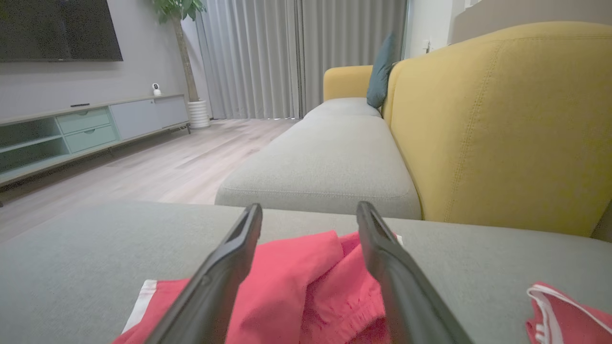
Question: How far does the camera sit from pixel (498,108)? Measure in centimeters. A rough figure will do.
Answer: 38

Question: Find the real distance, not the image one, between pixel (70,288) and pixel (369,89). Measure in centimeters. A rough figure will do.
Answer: 193

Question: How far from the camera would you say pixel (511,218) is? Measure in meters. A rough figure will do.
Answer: 0.45

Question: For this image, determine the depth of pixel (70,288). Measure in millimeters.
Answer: 285

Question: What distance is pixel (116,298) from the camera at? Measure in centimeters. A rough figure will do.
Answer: 27

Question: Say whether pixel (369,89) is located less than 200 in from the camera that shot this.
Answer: Yes

